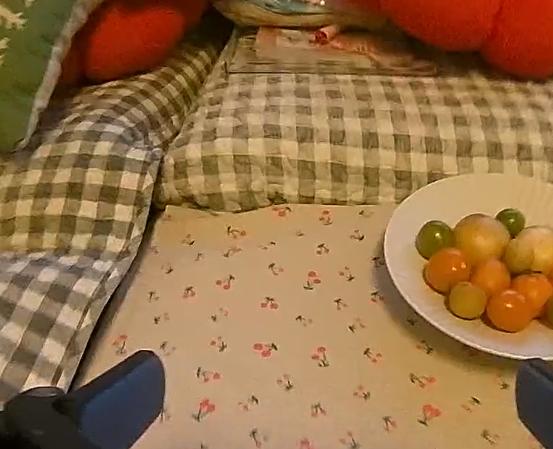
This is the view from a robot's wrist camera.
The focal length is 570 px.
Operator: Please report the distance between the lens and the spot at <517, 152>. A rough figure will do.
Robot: Roughly 52 cm.
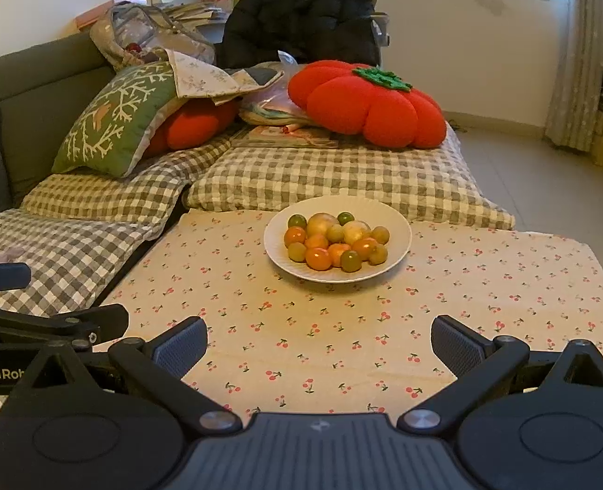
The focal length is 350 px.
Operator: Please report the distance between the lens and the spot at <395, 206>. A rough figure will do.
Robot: Roughly 59 cm.
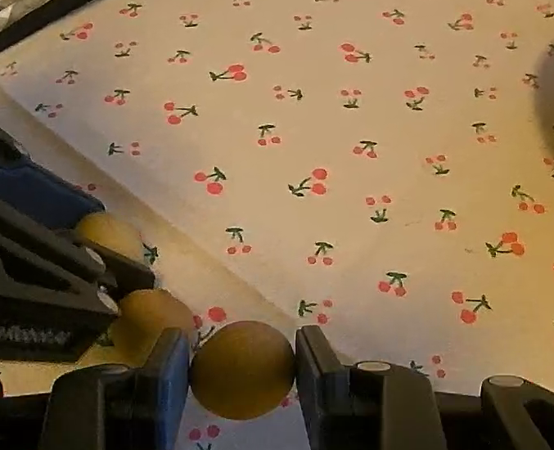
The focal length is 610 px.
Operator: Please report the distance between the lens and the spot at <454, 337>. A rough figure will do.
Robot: Roughly 22 cm.
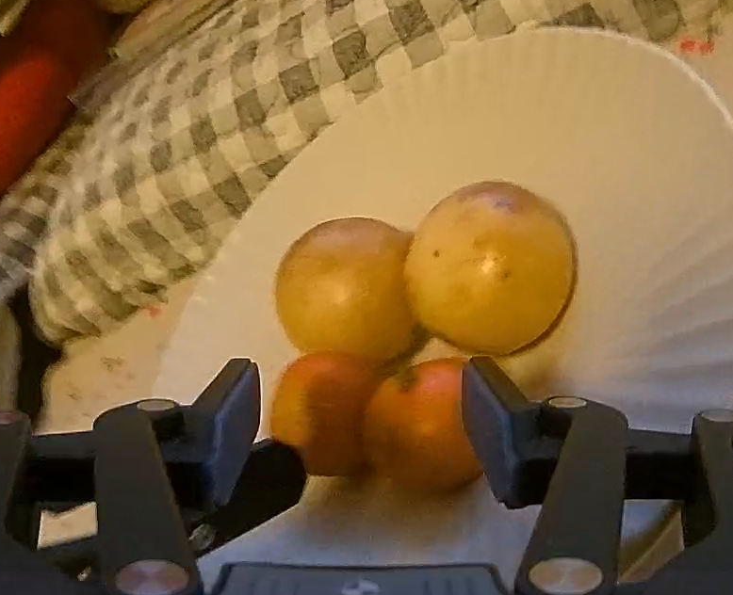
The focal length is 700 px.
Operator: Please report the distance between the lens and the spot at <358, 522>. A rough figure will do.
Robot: Roughly 20 cm.
